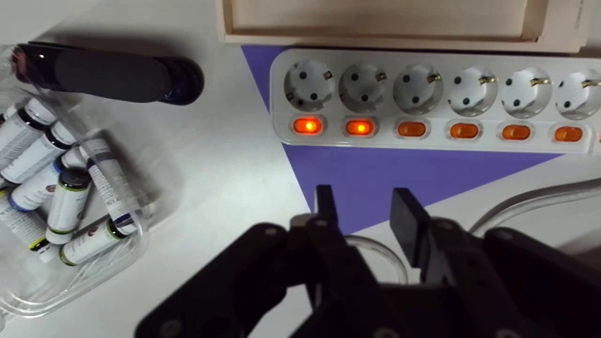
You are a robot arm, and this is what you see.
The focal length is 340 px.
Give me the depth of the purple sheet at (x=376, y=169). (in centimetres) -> I'd estimate 32.2 cm.
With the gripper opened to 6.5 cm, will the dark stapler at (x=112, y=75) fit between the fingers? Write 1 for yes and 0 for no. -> 1
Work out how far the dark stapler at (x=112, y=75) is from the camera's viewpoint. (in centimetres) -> Roughly 24.7 cm from the viewpoint.
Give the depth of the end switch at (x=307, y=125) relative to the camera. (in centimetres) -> Estimated at 27.4 cm.
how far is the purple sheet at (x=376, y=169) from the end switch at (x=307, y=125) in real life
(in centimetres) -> It comes to 8.8 cm.
